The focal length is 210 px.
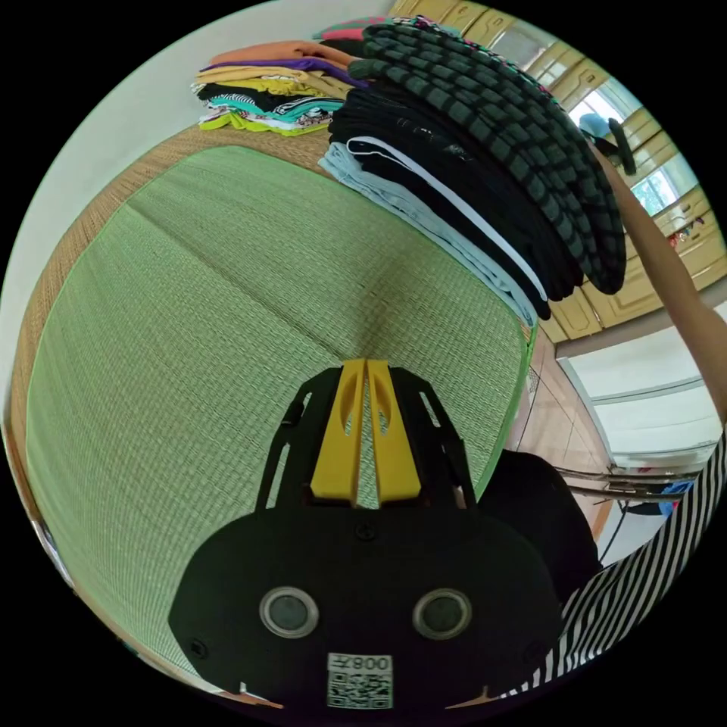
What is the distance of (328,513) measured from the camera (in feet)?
0.17

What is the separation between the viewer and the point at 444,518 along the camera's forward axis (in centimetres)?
4.8
